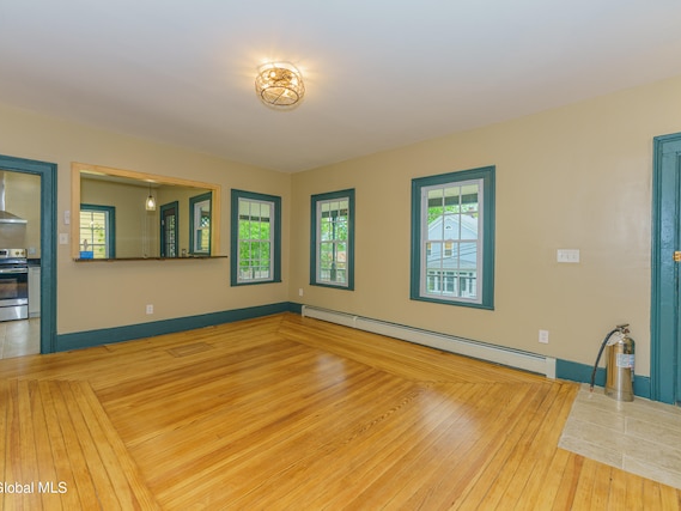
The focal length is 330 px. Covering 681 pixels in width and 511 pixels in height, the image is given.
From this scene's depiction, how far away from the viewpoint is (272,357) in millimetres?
3712

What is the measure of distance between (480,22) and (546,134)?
1.79m

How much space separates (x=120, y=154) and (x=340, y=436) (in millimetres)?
4191

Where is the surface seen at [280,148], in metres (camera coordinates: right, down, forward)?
(-0.86, -1.52, 4.67)

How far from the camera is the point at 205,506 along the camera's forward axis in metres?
1.55

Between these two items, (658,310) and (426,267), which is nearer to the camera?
(658,310)

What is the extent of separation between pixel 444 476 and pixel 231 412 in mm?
1524

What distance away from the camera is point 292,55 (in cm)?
244

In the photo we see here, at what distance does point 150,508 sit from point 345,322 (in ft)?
12.4

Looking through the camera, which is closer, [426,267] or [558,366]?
[558,366]

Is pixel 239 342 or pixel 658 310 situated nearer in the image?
pixel 658 310

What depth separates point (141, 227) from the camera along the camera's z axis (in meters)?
5.76

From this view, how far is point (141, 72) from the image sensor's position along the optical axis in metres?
2.63

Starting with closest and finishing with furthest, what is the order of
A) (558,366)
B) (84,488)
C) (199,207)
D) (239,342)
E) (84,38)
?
(84,488)
(84,38)
(558,366)
(239,342)
(199,207)

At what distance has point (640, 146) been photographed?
2947 mm

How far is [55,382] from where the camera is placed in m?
2.88

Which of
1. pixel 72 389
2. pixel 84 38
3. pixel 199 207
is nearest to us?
pixel 84 38

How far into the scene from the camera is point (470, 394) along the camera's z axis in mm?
2892

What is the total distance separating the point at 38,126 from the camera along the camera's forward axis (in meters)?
3.50

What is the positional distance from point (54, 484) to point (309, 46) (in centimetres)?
301

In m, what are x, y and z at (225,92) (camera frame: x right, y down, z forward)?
(-1.06, -1.49, 2.98)

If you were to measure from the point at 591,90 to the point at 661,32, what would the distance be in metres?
0.78

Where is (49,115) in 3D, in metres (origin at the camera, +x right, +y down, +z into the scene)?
(-3.22, -1.55, 3.53)
